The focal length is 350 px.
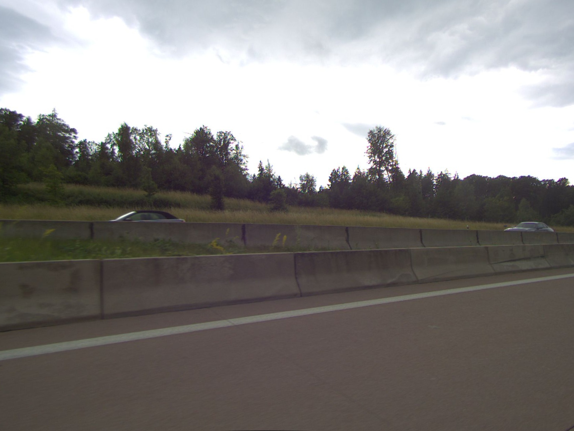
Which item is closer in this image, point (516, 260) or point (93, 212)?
point (516, 260)

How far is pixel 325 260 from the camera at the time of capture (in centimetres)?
751

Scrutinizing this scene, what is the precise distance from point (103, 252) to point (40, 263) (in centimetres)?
115

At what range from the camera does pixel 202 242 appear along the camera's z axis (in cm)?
814

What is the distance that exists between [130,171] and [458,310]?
56.7 meters

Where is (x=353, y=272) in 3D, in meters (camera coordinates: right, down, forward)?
(1.44, 1.21, 7.86)

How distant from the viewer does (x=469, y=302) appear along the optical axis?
21.9 feet

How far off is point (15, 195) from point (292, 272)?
3763cm

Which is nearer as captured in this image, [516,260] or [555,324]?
[555,324]

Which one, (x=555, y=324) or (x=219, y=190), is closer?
(x=555, y=324)

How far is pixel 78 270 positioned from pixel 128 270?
2.26ft

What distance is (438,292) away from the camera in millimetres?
7430

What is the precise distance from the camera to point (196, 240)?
791 cm

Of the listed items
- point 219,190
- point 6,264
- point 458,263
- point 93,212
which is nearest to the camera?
point 6,264

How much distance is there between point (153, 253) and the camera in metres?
6.51

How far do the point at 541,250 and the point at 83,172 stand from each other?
176 feet

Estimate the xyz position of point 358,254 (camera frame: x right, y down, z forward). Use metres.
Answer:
(1.60, 0.83, 8.07)

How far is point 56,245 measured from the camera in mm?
6060

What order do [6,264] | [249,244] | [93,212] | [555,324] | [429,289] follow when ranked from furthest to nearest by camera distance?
[93,212]
[249,244]
[429,289]
[555,324]
[6,264]

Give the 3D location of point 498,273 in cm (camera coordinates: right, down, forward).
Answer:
(599, 158, 1040)

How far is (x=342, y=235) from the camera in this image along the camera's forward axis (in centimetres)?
1086

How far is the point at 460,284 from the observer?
843 centimetres

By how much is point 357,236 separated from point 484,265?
12.1ft
